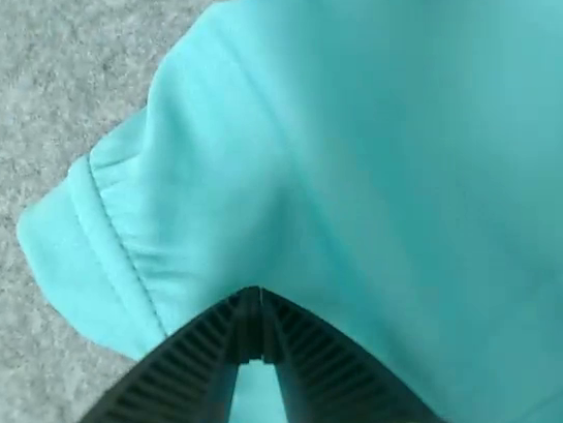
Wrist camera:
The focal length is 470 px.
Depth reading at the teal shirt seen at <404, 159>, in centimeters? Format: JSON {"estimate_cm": 12.4}
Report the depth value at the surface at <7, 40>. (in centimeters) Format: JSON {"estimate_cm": 18.0}
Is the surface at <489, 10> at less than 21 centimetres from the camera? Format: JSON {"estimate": true}
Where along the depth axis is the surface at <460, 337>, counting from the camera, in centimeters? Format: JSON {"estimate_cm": 12.4}
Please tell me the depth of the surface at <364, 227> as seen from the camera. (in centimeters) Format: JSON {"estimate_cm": 12.5}
